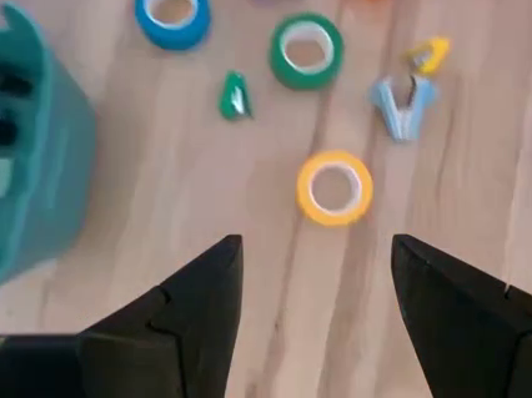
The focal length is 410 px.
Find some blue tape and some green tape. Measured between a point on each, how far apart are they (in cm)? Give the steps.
Blue tape: at (176, 36), depth ≈ 33.5 cm
Green tape: at (306, 25), depth ≈ 34.1 cm
Difference in the image plane ≈ 10.9 cm
Depth difference = 34.1 - 33.5 = 0.6 cm
Total distance = √(difference in the image plane² + depth difference²) = √(10.9² + 0.6²) = 10.9 cm
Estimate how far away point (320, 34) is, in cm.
34.1
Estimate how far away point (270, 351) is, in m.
0.331
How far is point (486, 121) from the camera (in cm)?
36.6
